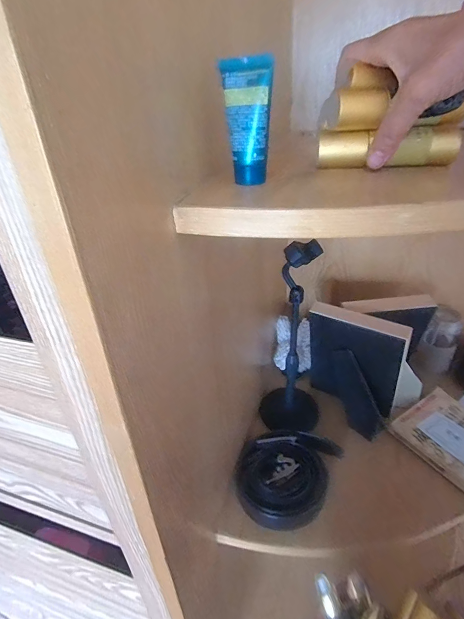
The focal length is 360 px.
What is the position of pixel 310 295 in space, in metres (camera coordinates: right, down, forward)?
(0.173, -0.031, 0.789)

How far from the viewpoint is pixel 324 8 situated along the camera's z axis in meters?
0.55

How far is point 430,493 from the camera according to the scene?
549mm

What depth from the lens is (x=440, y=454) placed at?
0.58 meters

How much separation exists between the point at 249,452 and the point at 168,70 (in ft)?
1.71

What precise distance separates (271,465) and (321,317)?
258 millimetres

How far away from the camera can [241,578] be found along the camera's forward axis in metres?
0.84

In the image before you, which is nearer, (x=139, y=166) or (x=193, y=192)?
(x=139, y=166)

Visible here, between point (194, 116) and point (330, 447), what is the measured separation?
536 millimetres

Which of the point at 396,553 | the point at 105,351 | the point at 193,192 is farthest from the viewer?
the point at 396,553

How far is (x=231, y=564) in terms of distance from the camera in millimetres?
850

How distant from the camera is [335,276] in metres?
0.77

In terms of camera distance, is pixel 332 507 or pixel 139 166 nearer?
pixel 139 166

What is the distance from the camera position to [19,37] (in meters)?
0.14

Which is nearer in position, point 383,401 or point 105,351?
point 105,351

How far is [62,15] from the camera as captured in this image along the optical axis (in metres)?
0.16

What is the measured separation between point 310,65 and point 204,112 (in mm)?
390

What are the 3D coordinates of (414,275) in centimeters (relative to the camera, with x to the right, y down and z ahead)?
(36.7, -6.8, 71.9)

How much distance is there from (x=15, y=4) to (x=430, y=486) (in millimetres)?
694

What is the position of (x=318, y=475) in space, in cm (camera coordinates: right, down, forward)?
(13.7, 26.3, 56.6)

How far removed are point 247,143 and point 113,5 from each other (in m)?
0.13

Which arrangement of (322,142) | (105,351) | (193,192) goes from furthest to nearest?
(322,142), (193,192), (105,351)

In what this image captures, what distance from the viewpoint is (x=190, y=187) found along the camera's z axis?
297mm
